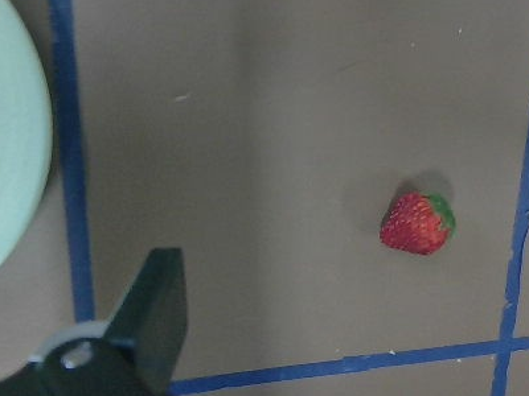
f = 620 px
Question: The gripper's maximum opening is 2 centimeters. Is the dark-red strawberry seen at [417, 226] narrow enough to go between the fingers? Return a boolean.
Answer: False

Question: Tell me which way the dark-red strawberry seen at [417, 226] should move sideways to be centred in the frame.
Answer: Left

